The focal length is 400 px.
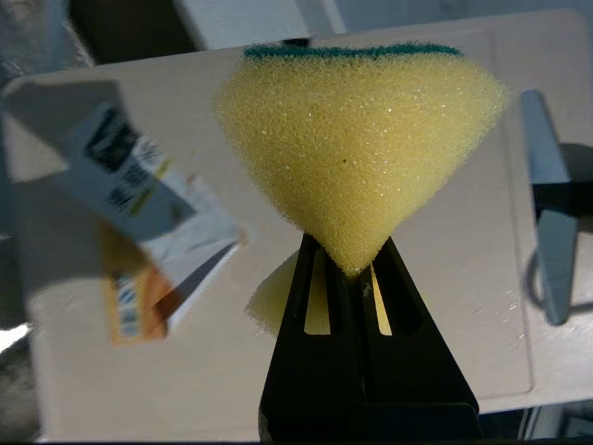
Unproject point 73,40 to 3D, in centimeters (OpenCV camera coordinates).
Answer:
(-29.5, -24.1, 54.2)

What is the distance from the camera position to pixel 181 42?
1.552 feet

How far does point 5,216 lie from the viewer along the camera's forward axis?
494mm

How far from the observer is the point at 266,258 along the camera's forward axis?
0.923ft

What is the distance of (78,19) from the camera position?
52.7 cm

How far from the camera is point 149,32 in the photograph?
48.2 centimetres

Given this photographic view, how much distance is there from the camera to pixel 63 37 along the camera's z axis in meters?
0.537

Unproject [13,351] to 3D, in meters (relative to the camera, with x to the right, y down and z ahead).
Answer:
(-0.335, 0.153, 0.481)

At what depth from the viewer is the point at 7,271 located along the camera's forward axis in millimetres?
490

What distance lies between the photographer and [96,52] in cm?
54.8

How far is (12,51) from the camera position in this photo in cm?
50.0
